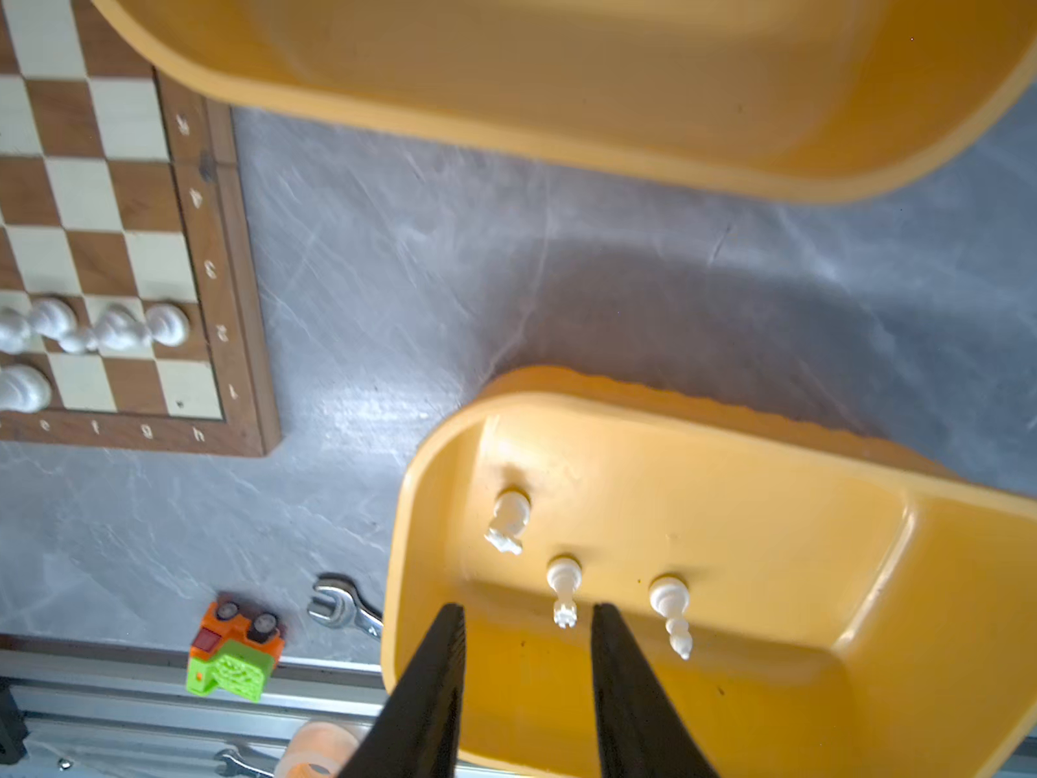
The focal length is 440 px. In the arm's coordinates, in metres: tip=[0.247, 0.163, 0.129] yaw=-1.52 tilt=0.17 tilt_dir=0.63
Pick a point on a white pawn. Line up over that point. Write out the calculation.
White pawn: at (667, 592)
Spot straight below the gripper: (544, 408)
Gap right in the picture ≈ 0.065 m
Gap up in the picture ≈ -0.089 m
Picture right, in the arm's axes = (cos(yaw), sin(yaw)) = (cos(-1.52), sin(-1.52)) = (0.051, -0.999)
Picture up, in the arm's axes = (-sin(yaw), cos(yaw)) = (0.999, 0.051)
Move = gap right * picture right + gap up * picture up = 0.065 * (0.051, -0.999) + (-0.089) * (0.999, 0.051) = (-0.086, -0.069) m
New position = tip + move = (0.247, 0.163) + (-0.086, -0.069) = (0.161, 0.094) m
Length of the move = sqrt((-0.086)^2 + (-0.069)^2) = 0.110 m
Already lined up (within 0.02 m)? 0.110 >= 0.02, so no
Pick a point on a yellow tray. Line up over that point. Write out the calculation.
Yellow tray: at (815, 101)
Spot straight below the gripper: (544, 408)
Gap right in the picture ≈ 0.095 m
Gap up in the picture ≈ 0.116 m
Picture right, in the arm's axes = (cos(yaw), sin(yaw)) = (cos(-1.52), sin(-1.52)) = (0.051, -0.999)
Picture up, in the arm's axes = (-sin(yaw), cos(yaw)) = (0.999, 0.051)
Move = gap right * picture right + gap up * picture up = 0.095 * (0.051, -0.999) + 0.116 * (0.999, 0.051) = (0.121, -0.089) m
New position = tip + move = (0.247, 0.163) + (0.121, -0.089) = (0.368, 0.074) m
Length of the move = sqrt(0.121^2 + (-0.089)^2) = 0.150 m
Already lined up (within 0.02 m)? 0.150 >= 0.02, so no
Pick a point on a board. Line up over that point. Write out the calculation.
Board: at (80, 190)
Spot straight below the gripper: (544, 408)
Gap right in the picture ≈ -0.185 m
Gap up in the picture ≈ 0.087 m
Picture right, in the arm's axes = (cos(yaw), sin(yaw)) = (cos(-1.52), sin(-1.52)) = (0.051, -0.999)
Picture up, in the arm's axes = (-sin(yaw), cos(yaw)) = (0.999, 0.051)
Move = gap right * picture right + gap up * picture up = -0.185 * (0.051, -0.999) + 0.087 * (0.999, 0.051) = (0.077, 0.189) m
New position = tip + move = (0.247, 0.163) + (0.077, 0.189) = (0.324, 0.352) m
Length of the move = sqrt(0.077^2 + 0.189^2) = 0.204 m
Already lined up (within 0.02 m)? 0.204 >= 0.02, so no
